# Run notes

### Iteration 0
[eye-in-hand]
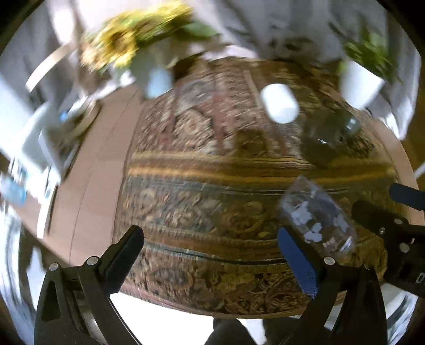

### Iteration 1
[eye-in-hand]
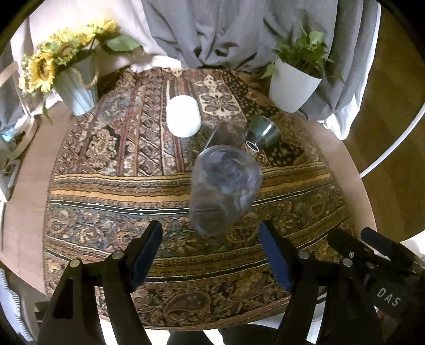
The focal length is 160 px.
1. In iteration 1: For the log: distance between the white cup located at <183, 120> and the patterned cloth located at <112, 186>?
~17.4 centimeters
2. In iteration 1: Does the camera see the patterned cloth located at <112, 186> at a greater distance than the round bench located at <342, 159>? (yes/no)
no
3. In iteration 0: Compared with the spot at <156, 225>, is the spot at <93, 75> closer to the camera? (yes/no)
no
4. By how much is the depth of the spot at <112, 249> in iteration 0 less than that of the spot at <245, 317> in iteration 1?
10.2 centimeters
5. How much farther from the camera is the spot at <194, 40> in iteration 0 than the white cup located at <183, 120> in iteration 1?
7.6 centimeters
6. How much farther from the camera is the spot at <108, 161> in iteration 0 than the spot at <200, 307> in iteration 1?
13.1 centimeters
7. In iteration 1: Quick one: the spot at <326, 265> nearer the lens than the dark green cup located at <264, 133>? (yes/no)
yes
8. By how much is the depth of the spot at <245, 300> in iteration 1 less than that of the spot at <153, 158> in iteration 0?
10.4 centimeters
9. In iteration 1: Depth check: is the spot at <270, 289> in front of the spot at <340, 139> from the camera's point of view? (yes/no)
yes
